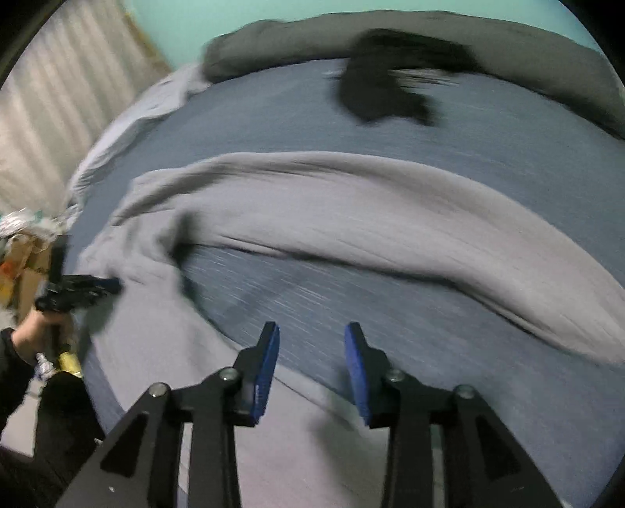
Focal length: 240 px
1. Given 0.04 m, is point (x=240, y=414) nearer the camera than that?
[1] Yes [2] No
[2]
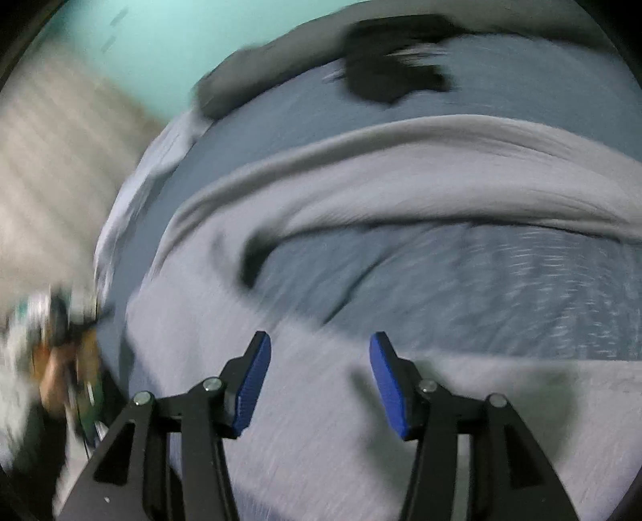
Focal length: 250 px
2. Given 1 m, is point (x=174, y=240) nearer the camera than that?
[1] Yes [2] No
[1]
